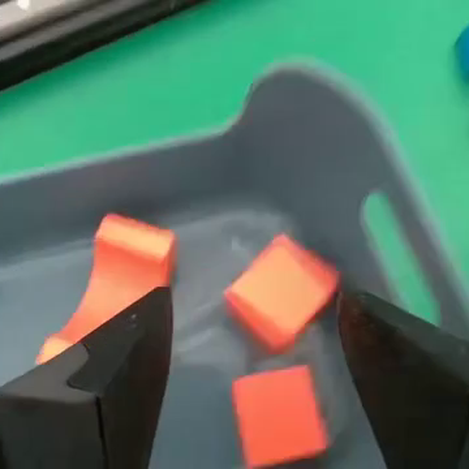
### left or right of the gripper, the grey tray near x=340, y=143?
right

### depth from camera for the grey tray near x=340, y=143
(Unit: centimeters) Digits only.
14.1

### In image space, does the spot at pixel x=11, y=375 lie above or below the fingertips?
below

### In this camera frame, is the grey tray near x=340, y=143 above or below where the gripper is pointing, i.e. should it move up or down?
up

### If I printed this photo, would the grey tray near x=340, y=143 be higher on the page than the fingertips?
yes

